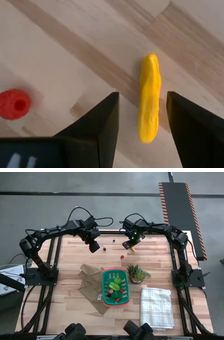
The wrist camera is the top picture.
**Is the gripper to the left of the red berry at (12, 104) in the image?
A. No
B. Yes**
A. No

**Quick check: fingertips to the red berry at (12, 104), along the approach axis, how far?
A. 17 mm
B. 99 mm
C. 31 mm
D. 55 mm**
A. 17 mm

